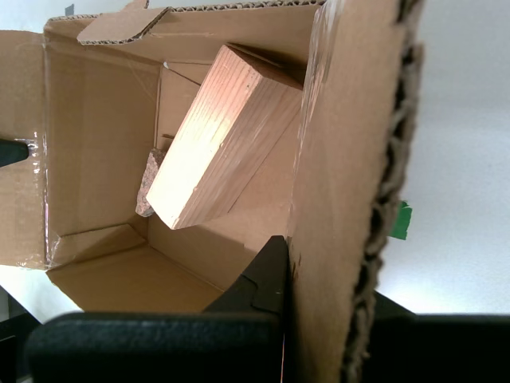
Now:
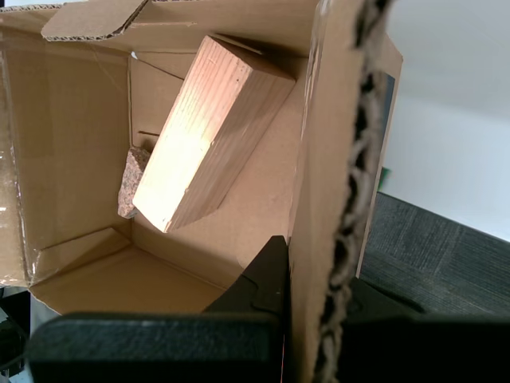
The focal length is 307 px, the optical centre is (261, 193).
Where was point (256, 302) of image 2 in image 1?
on the gripper
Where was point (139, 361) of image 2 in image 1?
on the gripper
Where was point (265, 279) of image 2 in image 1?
on the gripper
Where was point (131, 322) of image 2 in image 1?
on the gripper
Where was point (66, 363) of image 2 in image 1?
on the gripper
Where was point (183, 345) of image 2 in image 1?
on the gripper
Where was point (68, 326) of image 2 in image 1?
on the gripper
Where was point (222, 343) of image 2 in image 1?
on the gripper
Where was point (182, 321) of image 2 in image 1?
on the gripper
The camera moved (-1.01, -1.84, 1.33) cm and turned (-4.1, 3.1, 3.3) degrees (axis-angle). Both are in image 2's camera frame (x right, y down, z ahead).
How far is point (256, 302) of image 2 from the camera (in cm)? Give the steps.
Same point in image 1: it moves with the camera, so can't triangulate
Depth ≈ 6.0 cm
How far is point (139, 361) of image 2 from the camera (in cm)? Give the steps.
Same point in image 1: it moves with the camera, so can't triangulate
Depth ≈ 3.4 cm
